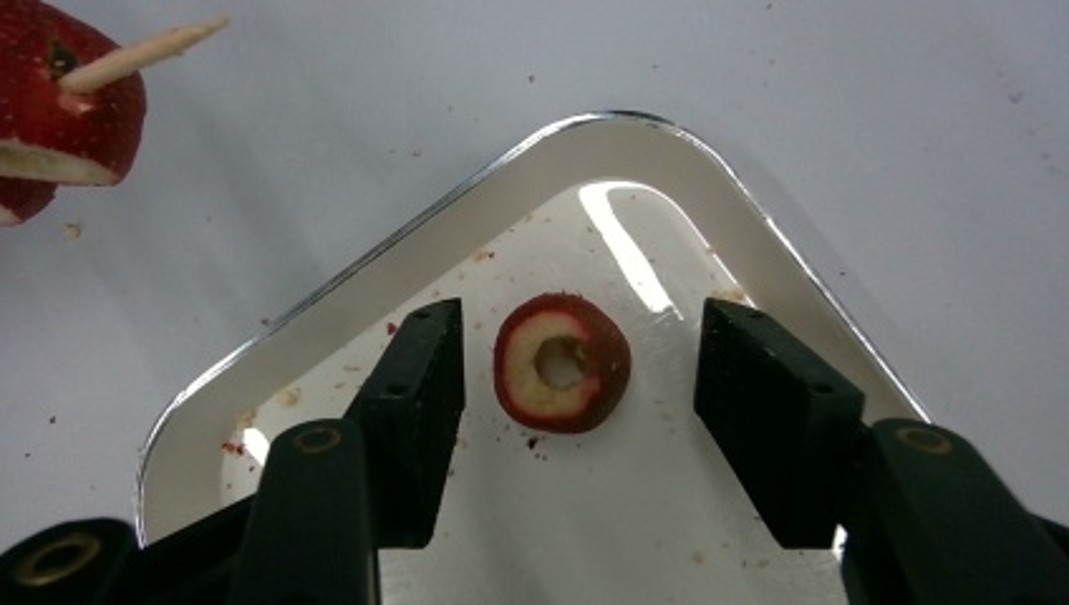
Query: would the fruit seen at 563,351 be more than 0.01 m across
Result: Yes.
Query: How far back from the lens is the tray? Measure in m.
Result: Roughly 0.122 m.
